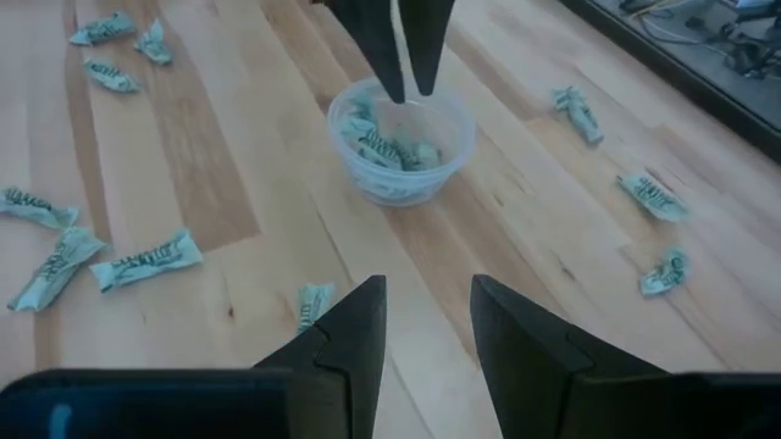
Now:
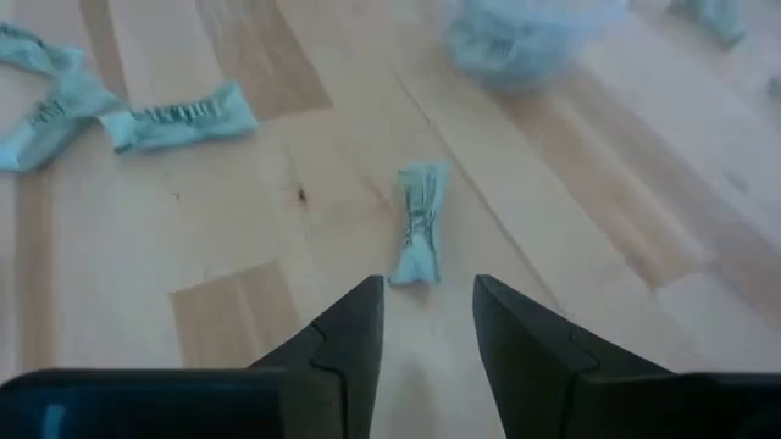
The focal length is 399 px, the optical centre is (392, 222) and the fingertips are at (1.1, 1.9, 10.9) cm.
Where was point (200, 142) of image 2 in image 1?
[161, 273]
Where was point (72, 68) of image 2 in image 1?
[72, 220]
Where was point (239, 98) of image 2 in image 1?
[189, 240]
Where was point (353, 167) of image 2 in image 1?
[270, 285]
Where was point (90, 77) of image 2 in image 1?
[85, 229]
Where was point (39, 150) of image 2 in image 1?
[50, 293]
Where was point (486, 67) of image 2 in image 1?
[376, 193]
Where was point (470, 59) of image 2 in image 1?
[365, 187]
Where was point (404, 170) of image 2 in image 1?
[303, 289]
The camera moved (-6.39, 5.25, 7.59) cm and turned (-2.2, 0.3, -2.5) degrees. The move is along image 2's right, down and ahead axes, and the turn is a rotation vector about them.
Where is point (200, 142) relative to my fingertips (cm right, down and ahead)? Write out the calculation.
In image 1: (161, 273)
Lens distortion: small
With the camera's turn undone = (161, 273) rotated by (2.2, -0.3, 2.5) degrees = (157, 247)
Disparity in y = 247 - 142 = 105 px
Pixels from centre = 247 - 222 = 25 px
Depth = (focal length · move down - pixels from centre · move ahead) / disparity = (399 · 5.25 - 25 · 7.59) / 105 = (2094.75 - 189.75) / 105 = 1905 / 105 = 18.1 cm
Right of the camera = (x - centre x) · depth / focal length = (200 - 392) · 18.1 / 399 = -8.7 cm
Down from the camera = (y - centre y) · depth / focal length = (142 - 222) · 18.1 / 399 = -3.6 cm
Offset = (right, down, depth) - fingertips = (-8.7, -3.6, 18.1) - (1.1, 1.9, 10.9) = (-9.8, -5.5, 7.2) cm
Is that point where the fingertips would close? no
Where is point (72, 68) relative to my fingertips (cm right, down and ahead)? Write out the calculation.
In image 1: (72, 220)
Lens distortion: small
With the camera's turn undone = (72, 220) rotated by (2.2, -0.3, 2.5) degrees = (69, 191)
Disparity in y = 191 - 68 = 123 px
Pixels from centre = 191 - 222 = -31 px
Depth = (focal length · move down - pixels from centre · move ahead) / disparity = (399 · 5.25 - (-31) · 7.59) / 123 = (2094.75 - (-235.29)) / 123 = 2330.04 / 123 = 18.9 cm
Right of the camera ≈ -15.4 cm
Down from the camera ≈ -7.4 cm
Offset = (right, down, depth) - fingertips = (-15.4, -7.4, 18.9) - (1.1, 1.9, 10.9) = (-16.5, -9.3, 8.0) cm
Is that point where the fingertips would close? no
